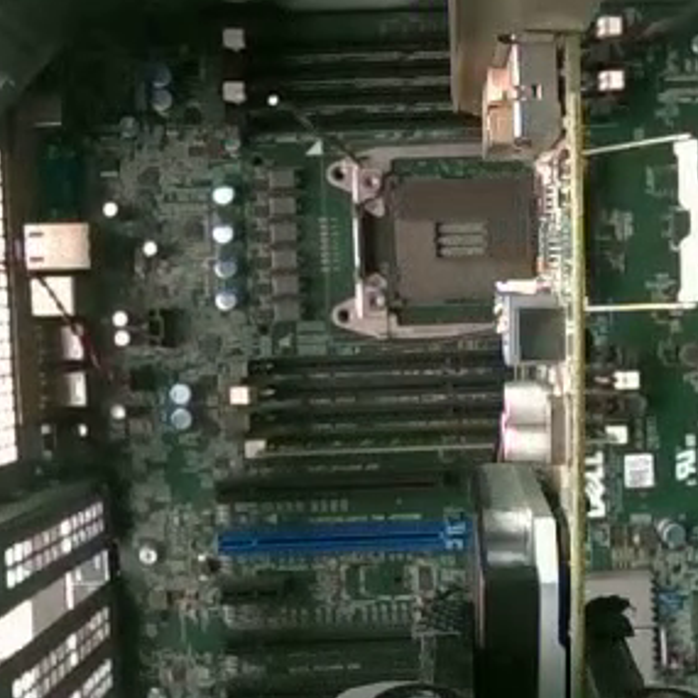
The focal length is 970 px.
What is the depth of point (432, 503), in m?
0.386
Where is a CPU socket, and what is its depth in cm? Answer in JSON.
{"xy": [442, 219], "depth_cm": 38.3}
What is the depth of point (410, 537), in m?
0.383
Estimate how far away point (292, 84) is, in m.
0.380
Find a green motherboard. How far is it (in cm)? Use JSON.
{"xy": [307, 231], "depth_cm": 38.3}
